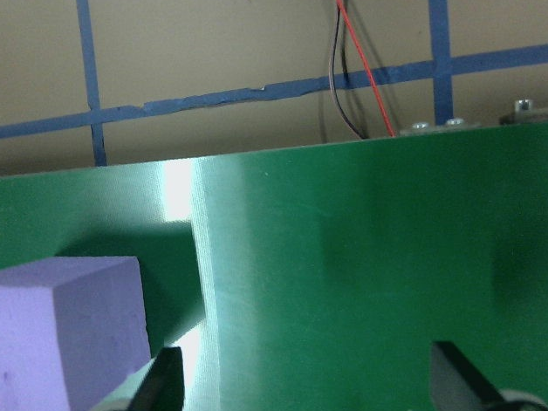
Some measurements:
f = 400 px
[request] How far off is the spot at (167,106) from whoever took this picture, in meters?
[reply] The camera is 0.280 m from the spot at (167,106).
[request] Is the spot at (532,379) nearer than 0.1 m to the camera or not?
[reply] no
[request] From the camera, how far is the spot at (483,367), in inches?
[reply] It's 6.9 in away.
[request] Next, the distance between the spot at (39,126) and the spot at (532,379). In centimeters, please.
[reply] ~35.1 cm
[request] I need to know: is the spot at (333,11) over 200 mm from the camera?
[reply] yes
